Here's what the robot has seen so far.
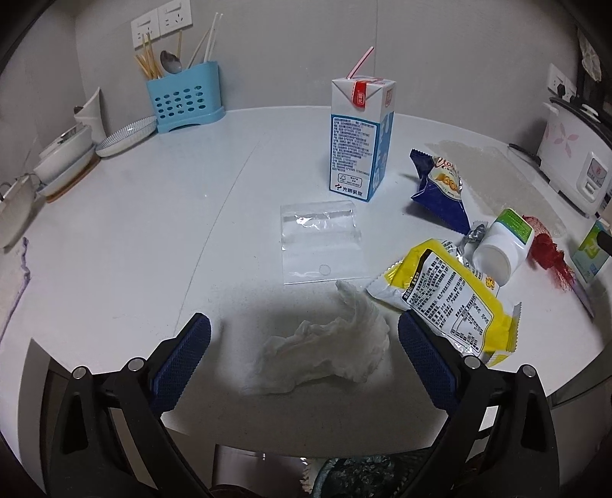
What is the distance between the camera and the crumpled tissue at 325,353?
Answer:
About 4.9 inches
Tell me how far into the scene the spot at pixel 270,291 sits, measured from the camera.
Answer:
About 5.9 inches
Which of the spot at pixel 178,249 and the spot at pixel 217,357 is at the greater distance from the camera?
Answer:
The spot at pixel 178,249
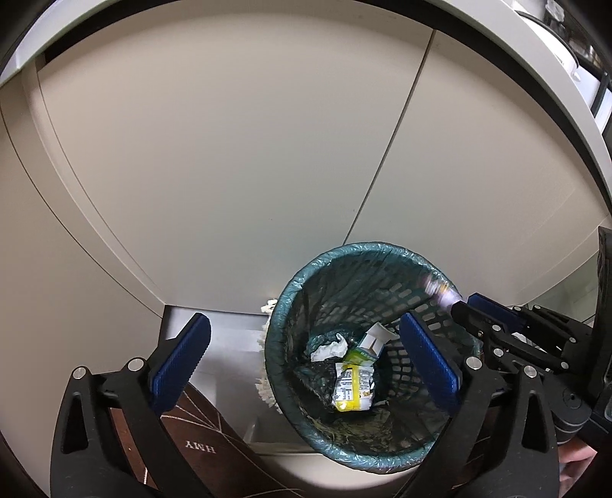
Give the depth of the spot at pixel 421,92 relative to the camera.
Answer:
About 5.7 inches
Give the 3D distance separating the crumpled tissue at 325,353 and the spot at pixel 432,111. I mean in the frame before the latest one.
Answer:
About 21.7 inches
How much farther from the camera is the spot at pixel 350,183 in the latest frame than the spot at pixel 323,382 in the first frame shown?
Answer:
5.0 inches
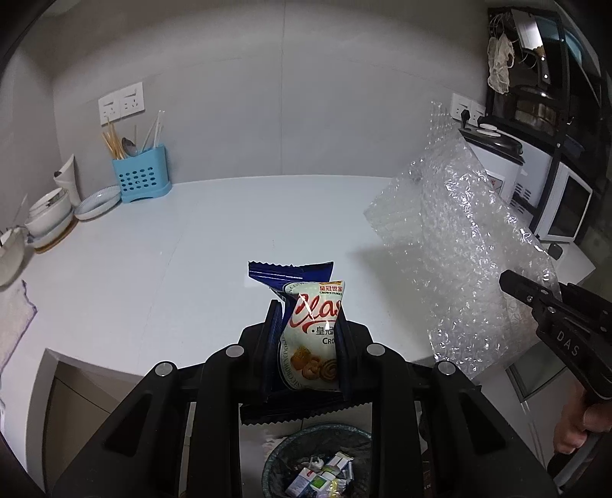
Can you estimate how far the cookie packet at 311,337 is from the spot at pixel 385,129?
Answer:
About 26.0 inches
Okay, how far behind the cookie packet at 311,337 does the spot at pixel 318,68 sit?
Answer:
About 14.7 inches
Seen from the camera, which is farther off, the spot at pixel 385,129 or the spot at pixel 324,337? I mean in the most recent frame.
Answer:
The spot at pixel 385,129
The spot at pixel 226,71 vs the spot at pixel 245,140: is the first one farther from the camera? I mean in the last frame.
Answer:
No
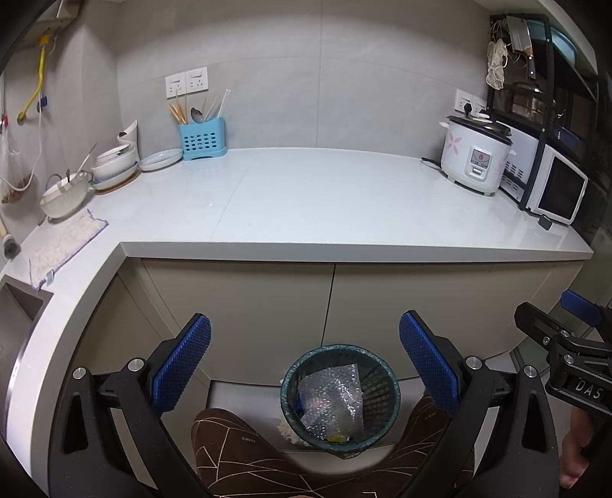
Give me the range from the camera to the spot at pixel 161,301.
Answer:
About 19.3 inches
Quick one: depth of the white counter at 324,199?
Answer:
About 18.5 inches
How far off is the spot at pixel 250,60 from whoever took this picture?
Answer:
About 22.3 inches
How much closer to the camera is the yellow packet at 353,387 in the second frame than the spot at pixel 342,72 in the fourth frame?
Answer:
8.5 inches
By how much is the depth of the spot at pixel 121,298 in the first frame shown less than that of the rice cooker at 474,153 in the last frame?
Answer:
14.2 inches
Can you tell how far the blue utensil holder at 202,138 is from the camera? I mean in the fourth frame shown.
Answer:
About 26.2 inches
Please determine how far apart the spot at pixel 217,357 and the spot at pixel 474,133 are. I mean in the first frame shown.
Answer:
About 25.9 inches
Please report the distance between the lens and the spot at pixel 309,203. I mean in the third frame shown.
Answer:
About 19.8 inches
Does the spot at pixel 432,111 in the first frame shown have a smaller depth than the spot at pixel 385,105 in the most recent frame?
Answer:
Yes
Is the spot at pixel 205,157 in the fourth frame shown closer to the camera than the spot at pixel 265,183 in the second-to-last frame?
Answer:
No
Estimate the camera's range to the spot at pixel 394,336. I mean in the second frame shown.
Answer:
About 15.6 inches
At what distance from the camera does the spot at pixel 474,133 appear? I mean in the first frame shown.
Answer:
About 16.2 inches
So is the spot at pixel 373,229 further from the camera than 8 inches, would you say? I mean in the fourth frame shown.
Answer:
Yes
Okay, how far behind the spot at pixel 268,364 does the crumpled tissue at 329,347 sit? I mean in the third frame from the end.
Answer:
About 9.7 inches
